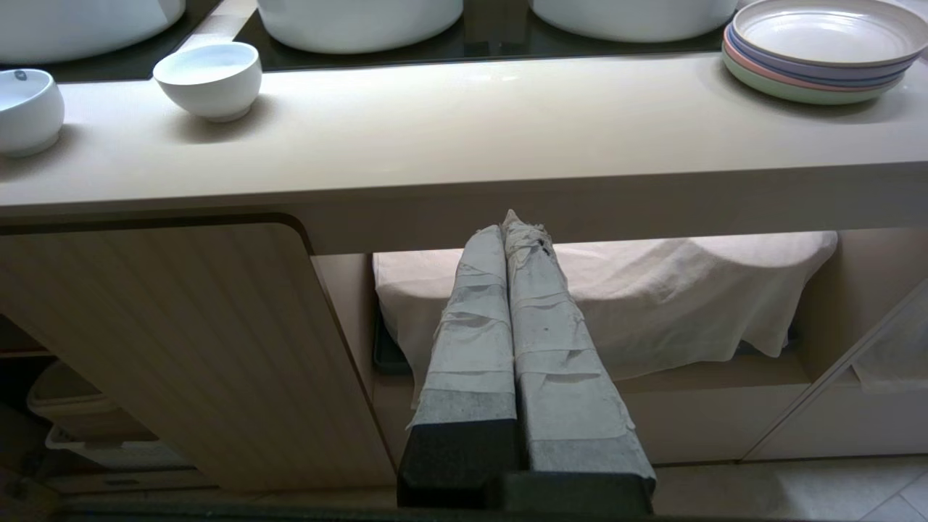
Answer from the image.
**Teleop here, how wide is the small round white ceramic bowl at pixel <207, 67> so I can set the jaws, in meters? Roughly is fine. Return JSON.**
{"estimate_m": 0.10}

